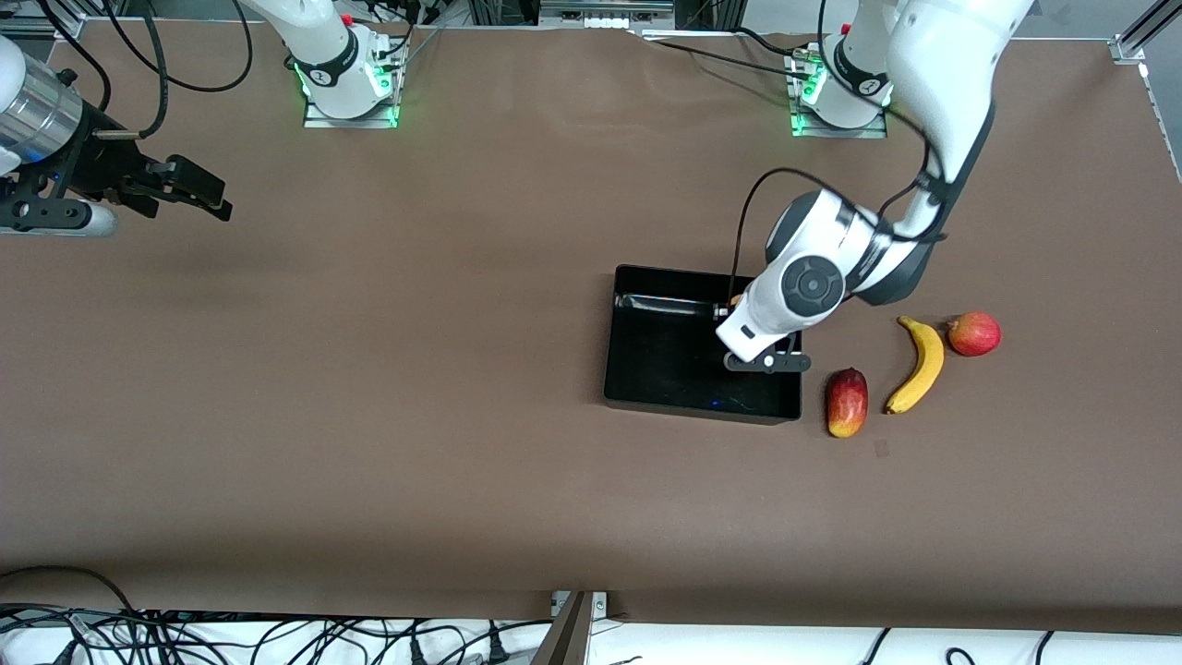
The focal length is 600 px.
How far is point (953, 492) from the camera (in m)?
1.021
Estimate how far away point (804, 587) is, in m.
0.973
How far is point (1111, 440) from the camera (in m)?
1.049
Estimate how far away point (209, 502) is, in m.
1.014
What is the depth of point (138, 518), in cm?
100.6
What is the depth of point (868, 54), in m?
1.098
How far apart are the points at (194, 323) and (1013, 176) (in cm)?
162.2
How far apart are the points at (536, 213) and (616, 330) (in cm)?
29.3
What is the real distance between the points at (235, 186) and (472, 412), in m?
0.683
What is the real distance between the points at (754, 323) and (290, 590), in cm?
83.8
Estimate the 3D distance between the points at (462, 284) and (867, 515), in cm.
82.3
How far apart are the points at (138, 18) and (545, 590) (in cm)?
150.6
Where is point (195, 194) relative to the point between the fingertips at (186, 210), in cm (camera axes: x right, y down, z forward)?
5.8, -0.1, -7.3
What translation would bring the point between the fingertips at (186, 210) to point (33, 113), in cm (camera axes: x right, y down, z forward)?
2.1, -3.3, -21.2
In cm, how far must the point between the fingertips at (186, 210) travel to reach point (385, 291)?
46.4
